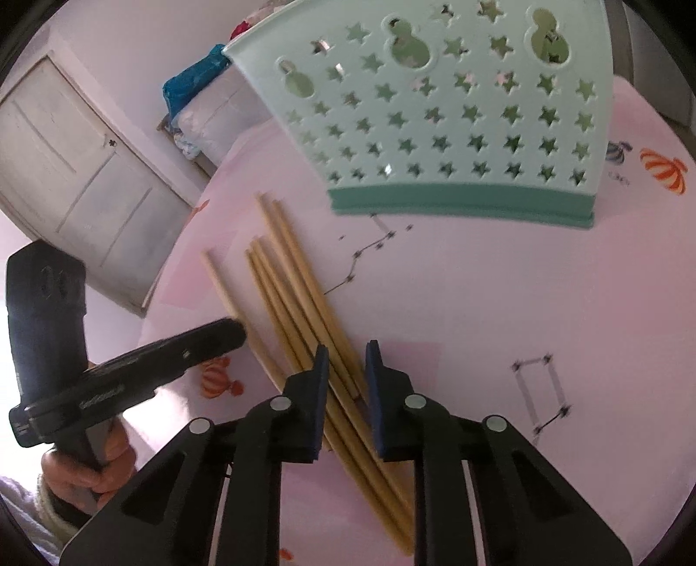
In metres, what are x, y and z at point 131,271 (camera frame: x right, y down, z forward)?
(-1.360, -0.106, 1.310)

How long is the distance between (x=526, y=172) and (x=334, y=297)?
12.8cm

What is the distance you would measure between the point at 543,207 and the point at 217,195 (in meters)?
0.380

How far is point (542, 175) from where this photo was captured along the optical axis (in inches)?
3.88

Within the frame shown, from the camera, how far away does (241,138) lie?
471 mm

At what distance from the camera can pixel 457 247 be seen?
13.8 centimetres

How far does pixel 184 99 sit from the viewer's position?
0.732m

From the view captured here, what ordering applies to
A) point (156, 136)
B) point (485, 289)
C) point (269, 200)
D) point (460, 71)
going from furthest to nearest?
1. point (156, 136)
2. point (269, 200)
3. point (485, 289)
4. point (460, 71)

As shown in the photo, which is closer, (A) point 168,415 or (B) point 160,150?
(A) point 168,415

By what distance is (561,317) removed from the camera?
94 millimetres

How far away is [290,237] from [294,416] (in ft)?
0.481

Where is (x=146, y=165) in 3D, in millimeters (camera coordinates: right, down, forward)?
(-1285, -795, 1245)

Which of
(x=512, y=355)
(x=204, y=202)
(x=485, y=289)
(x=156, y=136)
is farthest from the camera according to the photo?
(x=156, y=136)

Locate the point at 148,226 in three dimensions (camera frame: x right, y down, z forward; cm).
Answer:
(-127.8, -40.0, 137.1)

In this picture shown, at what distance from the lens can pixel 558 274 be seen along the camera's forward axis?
0.340 feet

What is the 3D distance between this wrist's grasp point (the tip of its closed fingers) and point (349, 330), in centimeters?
1.9

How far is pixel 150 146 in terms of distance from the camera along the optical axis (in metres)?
1.093

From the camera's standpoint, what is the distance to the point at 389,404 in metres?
0.081

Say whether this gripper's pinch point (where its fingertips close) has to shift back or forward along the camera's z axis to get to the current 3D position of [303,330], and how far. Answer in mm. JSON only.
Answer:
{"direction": "forward", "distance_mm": 21}

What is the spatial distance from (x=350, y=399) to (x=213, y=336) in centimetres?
8.1

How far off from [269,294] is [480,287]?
13.1 cm

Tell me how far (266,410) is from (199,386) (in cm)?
13.0

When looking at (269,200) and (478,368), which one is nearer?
(478,368)

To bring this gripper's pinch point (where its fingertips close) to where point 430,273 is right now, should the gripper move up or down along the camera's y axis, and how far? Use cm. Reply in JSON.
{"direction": "up", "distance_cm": 4.4}

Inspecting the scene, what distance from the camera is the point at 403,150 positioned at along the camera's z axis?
0.413 ft

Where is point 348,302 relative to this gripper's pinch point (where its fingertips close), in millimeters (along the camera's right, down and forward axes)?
(1, -28, 22)

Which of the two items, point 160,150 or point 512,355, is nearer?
point 512,355
